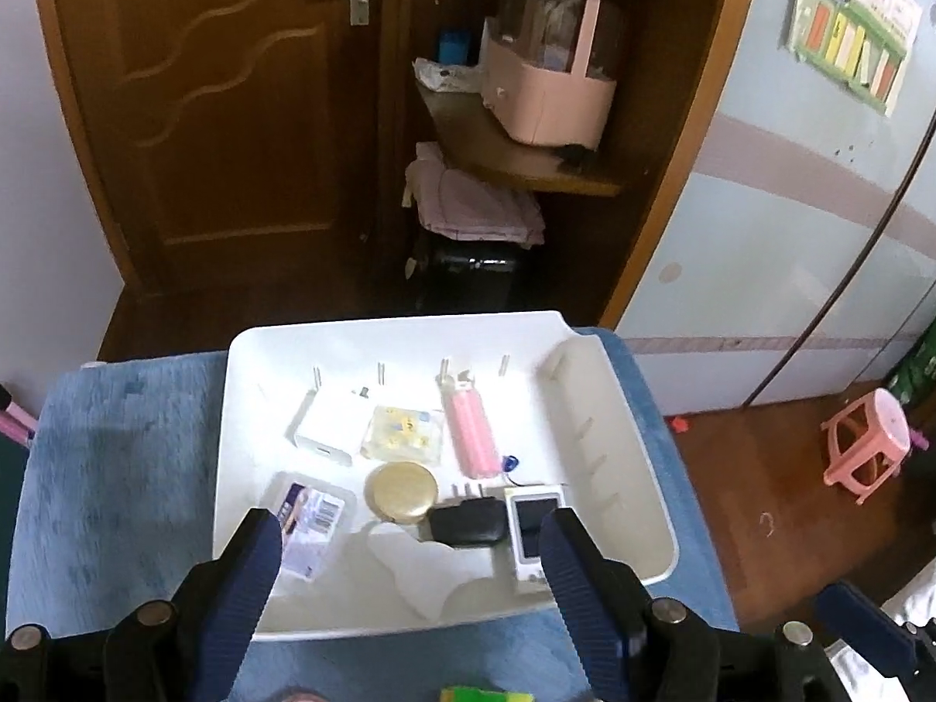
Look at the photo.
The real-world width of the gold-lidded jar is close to 54 mm.
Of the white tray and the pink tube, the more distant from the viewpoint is the pink tube.
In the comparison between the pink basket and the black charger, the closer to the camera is the black charger.
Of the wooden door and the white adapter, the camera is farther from the wooden door.
